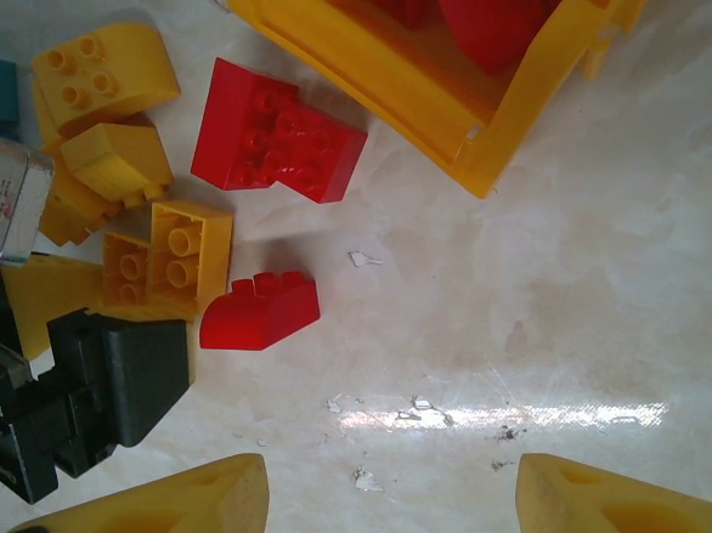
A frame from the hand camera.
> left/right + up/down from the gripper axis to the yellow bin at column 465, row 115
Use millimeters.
Move the gripper 23 millimeters right and 59 millimeters up.
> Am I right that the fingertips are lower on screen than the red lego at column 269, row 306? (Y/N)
Y.
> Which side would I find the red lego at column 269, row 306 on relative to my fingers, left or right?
Left.
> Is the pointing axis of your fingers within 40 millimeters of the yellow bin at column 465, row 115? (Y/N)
N.
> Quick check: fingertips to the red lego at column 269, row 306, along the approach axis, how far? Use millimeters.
Around 105 millimeters forward.
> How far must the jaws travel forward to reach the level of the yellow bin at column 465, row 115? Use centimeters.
Still 8.4 centimeters.
